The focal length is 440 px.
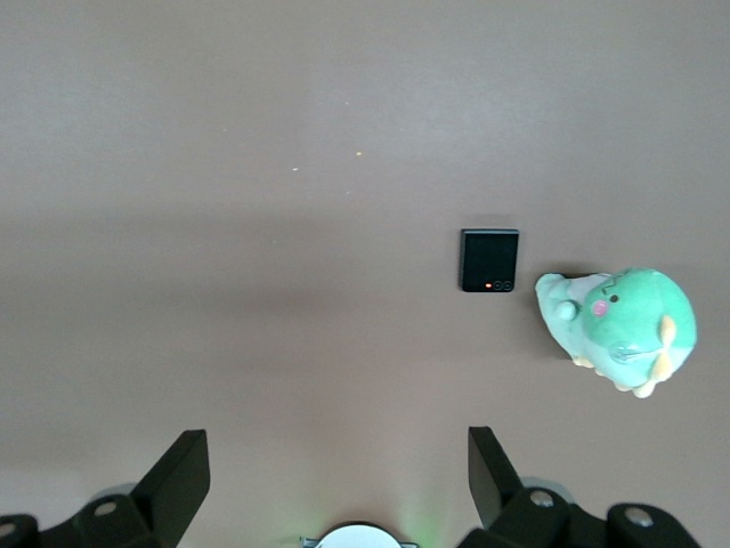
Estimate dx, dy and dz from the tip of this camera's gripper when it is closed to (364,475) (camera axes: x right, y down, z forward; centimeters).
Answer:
(0.6, 24.5, 50.8)

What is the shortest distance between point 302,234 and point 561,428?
471 millimetres

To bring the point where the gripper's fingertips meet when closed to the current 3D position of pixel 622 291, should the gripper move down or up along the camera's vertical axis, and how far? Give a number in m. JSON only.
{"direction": "up", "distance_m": 0.044}

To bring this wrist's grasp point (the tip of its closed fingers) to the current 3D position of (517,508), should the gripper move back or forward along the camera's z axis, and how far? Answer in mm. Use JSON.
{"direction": "back", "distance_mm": 62}

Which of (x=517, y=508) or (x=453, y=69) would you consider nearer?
(x=517, y=508)

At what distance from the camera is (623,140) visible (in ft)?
1.789

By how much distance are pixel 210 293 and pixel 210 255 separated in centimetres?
5.4

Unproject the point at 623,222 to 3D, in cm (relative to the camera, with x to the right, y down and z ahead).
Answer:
(33.3, -7.0, 57.1)

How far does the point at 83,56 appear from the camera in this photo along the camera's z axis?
524 mm

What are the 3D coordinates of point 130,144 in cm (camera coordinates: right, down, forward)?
(-29.8, -16.5, 55.0)

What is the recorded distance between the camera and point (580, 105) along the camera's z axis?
53.5cm

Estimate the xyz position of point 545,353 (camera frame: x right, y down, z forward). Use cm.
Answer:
(25.0, 10.9, 61.9)

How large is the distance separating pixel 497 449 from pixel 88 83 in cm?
62.2

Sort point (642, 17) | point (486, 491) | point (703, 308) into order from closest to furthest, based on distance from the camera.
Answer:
point (486, 491) → point (642, 17) → point (703, 308)

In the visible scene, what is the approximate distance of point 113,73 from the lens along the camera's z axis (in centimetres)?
52.9

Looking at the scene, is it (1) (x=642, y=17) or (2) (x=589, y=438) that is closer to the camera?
(1) (x=642, y=17)

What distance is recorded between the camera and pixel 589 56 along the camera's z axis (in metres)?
0.521

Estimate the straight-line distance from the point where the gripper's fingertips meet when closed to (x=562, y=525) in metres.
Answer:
0.087

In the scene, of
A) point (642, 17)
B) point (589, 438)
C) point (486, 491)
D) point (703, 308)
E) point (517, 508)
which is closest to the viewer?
point (517, 508)

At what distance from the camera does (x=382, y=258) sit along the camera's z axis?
1.923 ft

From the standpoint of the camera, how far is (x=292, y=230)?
0.577m

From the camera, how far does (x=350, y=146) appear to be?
0.550 m

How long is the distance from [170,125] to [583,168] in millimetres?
520

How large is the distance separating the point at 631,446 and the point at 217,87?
0.766m

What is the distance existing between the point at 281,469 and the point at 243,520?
0.376ft

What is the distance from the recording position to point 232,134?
54.7cm

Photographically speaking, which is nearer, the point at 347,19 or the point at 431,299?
the point at 347,19
